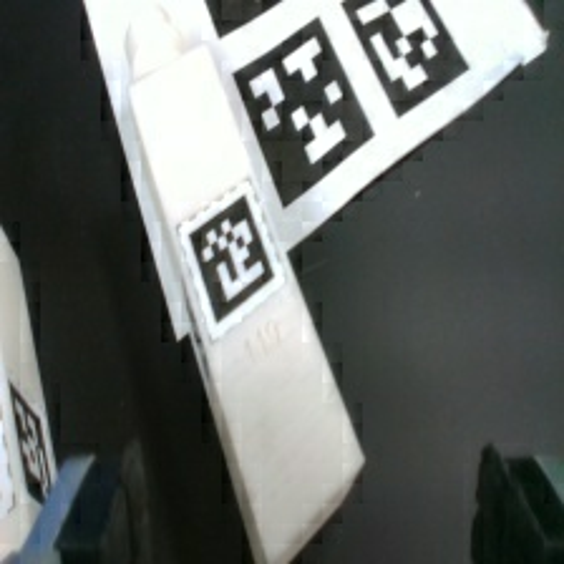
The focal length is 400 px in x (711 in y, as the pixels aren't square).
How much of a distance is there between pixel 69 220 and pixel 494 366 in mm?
169

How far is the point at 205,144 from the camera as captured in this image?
0.136 m

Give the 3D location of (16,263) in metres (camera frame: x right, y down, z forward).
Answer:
(-0.099, -0.003, 0.146)

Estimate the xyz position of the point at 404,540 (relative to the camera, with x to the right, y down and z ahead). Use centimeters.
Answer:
(3.9, 4.9, 13.3)

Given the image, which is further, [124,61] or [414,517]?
[124,61]

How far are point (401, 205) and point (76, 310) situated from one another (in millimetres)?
132

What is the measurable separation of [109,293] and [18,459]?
5.3 cm

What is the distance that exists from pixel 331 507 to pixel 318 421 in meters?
0.013

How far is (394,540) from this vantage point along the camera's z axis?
13.3cm

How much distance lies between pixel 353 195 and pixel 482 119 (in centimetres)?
7.2

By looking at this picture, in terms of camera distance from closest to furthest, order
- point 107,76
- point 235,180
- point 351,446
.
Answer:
1. point 351,446
2. point 235,180
3. point 107,76

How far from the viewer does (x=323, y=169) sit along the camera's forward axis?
0.175 metres

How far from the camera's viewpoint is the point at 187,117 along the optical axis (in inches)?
5.46

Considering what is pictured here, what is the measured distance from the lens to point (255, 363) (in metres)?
0.114

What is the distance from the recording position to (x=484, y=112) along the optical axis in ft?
0.636

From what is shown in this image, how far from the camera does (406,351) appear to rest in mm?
153

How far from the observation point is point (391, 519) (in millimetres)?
135

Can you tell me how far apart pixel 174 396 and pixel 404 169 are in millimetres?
112

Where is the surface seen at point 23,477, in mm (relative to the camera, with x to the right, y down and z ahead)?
(-67, 29, 102)

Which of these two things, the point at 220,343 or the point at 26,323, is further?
the point at 26,323

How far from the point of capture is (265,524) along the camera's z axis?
0.101 m

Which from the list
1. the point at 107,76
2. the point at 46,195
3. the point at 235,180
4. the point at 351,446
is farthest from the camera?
the point at 107,76

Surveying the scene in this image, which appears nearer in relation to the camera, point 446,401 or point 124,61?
point 446,401
